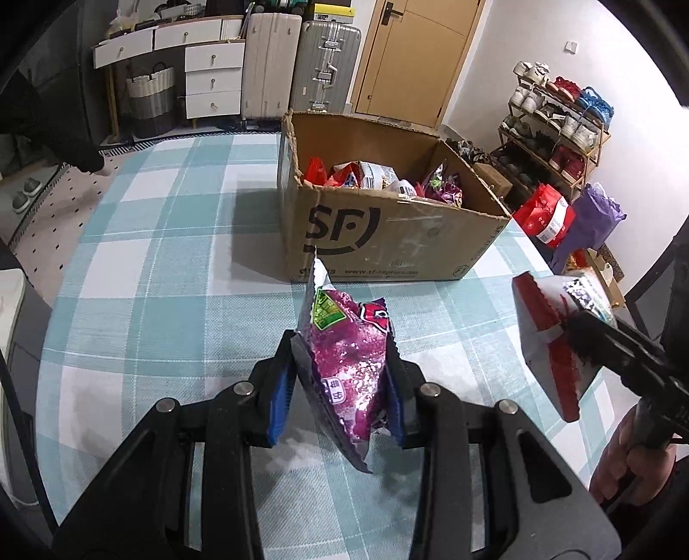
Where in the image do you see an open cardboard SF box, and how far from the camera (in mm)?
(388, 241), 236 mm

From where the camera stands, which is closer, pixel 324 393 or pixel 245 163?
pixel 324 393

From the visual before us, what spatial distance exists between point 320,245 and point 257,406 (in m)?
0.17

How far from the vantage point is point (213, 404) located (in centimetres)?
6.6

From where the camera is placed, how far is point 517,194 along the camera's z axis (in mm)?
1523

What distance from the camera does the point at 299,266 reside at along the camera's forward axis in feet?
0.81

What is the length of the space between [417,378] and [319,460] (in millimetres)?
146

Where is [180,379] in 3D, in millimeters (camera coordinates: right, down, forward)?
(-135, 93, 184)

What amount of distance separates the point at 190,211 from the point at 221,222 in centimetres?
5.5

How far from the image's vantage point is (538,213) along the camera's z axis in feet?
2.97

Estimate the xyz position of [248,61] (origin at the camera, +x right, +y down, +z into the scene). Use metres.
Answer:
(-0.569, -1.327, 1.225)

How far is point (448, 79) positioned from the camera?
2060mm

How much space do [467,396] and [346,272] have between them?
0.18 m

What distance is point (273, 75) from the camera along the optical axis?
135.2cm

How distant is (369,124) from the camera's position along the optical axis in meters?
0.31

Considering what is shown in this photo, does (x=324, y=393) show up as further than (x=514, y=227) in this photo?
No

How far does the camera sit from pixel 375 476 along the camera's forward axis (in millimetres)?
166

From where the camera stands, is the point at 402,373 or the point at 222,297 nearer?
the point at 402,373

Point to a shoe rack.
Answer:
(556,125)

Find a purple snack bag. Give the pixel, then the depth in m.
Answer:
(345, 358), 0.098 m
